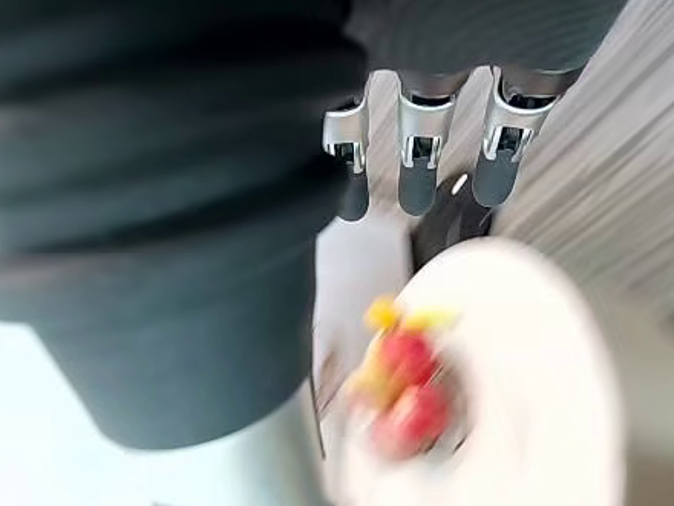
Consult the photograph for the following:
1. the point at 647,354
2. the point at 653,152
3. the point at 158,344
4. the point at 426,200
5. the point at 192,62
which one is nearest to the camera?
the point at 192,62

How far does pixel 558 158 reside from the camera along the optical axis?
0.830 m

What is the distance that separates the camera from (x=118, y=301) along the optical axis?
0.063m

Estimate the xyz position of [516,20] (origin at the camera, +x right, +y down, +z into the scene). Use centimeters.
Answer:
(2.7, -3.5, 6.8)

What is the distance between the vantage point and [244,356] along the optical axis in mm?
79

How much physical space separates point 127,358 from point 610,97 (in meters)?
0.880

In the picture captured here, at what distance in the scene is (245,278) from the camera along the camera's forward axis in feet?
0.219

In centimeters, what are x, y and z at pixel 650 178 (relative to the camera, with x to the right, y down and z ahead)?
(48.4, -11.5, 66.8)

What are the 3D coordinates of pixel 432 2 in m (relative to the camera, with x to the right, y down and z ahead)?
(0.013, -0.035, 0.063)

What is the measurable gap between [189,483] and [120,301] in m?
0.056

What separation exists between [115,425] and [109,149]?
0.056 metres

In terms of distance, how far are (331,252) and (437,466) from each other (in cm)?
66.6

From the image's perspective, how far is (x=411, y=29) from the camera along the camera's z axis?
0.221ft

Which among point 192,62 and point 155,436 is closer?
point 192,62

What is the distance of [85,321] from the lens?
0.065m

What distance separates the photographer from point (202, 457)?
0.314 feet

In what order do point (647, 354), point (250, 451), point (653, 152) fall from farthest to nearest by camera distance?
point (653, 152), point (647, 354), point (250, 451)

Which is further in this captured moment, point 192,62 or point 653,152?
point 653,152

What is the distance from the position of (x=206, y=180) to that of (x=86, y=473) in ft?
2.832

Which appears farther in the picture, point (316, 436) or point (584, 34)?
point (316, 436)

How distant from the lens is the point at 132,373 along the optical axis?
76 mm

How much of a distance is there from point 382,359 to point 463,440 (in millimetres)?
139

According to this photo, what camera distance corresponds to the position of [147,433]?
0.088 metres
